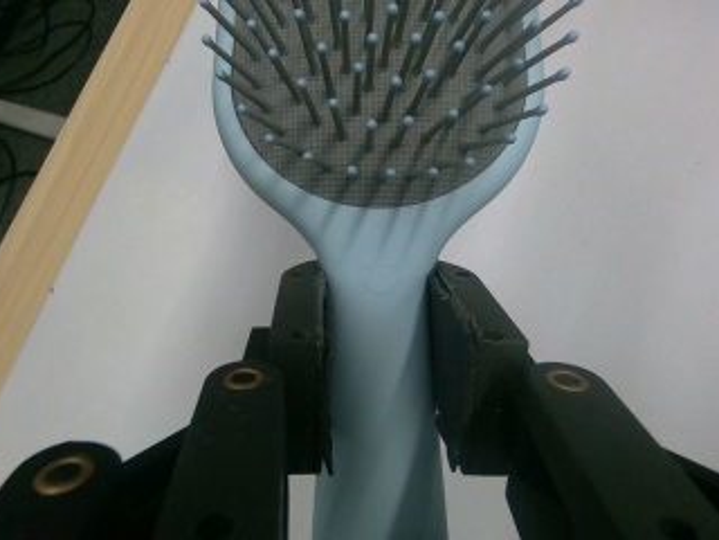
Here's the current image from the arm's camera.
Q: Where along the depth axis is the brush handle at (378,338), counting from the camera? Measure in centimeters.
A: 9.1
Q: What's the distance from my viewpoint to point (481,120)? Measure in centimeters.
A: 9.3
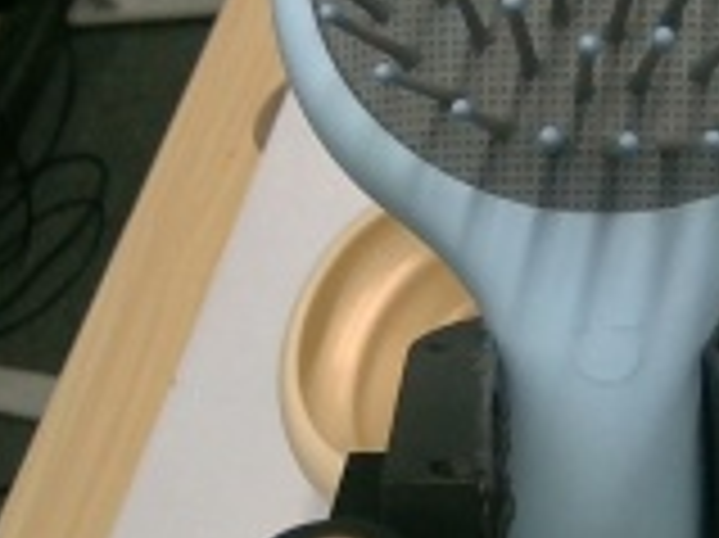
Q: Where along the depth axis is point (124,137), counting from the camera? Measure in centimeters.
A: 179.1
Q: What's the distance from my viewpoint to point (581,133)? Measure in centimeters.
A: 9.3
